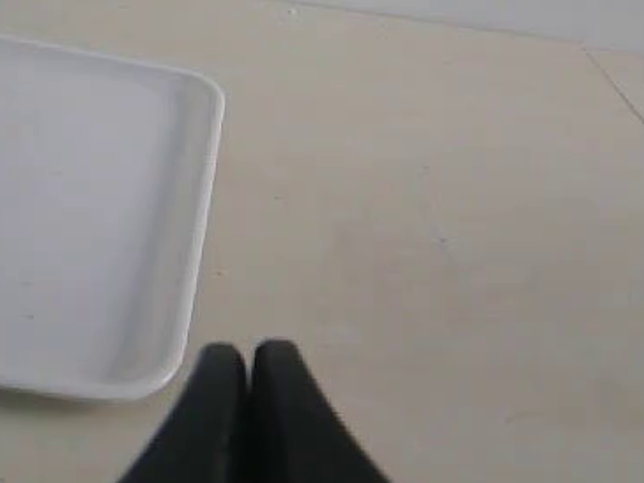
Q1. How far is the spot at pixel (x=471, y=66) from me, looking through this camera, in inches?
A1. 25.6

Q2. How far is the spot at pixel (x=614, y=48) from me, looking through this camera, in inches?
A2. 28.6

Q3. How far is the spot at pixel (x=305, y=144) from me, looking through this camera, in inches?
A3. 20.1

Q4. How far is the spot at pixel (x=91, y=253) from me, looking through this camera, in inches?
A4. 15.5

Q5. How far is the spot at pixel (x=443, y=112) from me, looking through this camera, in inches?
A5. 22.9

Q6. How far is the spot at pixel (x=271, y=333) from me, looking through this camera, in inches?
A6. 15.1

